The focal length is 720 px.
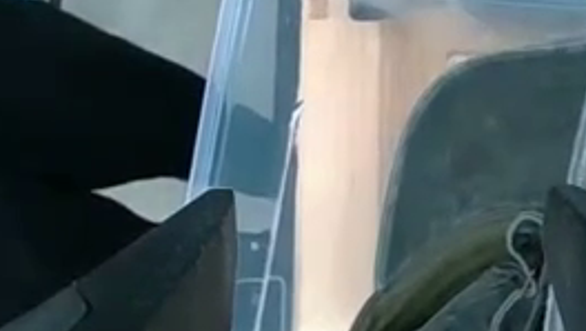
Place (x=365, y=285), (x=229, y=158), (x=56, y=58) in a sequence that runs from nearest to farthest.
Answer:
(x=229, y=158) → (x=365, y=285) → (x=56, y=58)

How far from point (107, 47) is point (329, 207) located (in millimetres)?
496

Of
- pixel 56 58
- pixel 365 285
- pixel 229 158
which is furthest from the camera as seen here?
pixel 56 58

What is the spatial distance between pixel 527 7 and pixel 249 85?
0.126m

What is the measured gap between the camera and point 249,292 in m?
0.447

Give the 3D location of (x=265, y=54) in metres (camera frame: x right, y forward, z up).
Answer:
(-0.012, 0.328, 0.051)

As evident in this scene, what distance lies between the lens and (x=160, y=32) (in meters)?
1.926

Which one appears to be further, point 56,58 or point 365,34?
point 56,58

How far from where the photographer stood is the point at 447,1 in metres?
0.311

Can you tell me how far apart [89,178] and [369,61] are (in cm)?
48.4

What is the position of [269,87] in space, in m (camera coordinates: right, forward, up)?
(-0.010, 0.340, 0.037)

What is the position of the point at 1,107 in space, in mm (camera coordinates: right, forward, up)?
(-284, 720, 58)

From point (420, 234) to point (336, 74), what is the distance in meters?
0.116

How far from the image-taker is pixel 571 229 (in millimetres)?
95

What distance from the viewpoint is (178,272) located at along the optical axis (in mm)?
77

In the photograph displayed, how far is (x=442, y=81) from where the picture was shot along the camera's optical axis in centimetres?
39.1

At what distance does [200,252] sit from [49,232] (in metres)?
0.695

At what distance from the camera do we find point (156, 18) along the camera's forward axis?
1.943 meters

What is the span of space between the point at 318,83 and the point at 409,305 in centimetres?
15.1

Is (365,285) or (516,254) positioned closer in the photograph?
(516,254)

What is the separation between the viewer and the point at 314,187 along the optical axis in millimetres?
462

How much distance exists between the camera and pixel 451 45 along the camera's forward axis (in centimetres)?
39.8

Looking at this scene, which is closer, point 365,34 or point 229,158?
point 229,158
